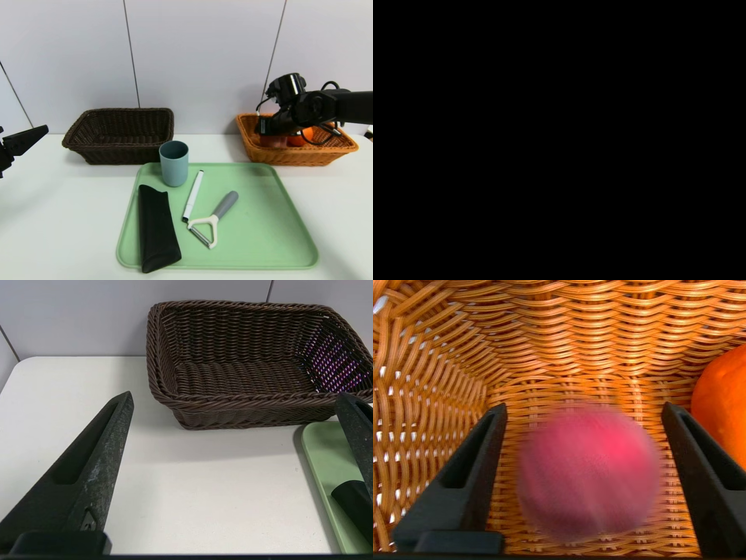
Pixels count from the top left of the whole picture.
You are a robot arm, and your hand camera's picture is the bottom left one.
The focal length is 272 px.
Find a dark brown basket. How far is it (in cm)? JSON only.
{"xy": [263, 402], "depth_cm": 29.7}
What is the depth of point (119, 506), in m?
0.31
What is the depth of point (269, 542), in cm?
29.7
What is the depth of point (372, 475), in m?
0.09
